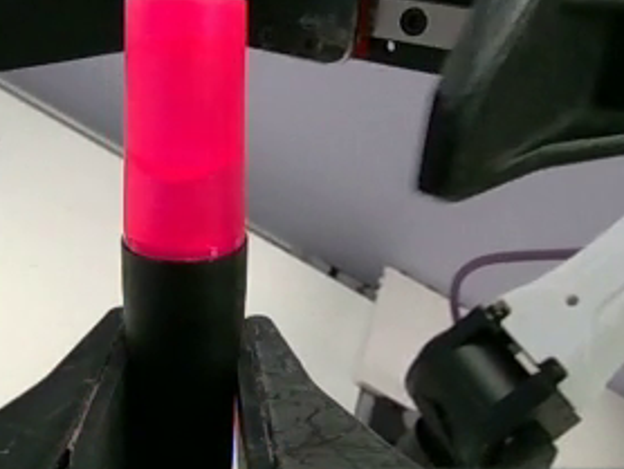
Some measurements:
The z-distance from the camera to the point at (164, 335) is 11.6 cm.
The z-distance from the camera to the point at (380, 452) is 8.5 cm.
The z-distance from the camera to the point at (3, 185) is 64.0 cm.
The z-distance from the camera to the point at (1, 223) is 60.1 cm.
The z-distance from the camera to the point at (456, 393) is 48.7 cm.
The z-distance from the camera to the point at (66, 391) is 10.2 cm.
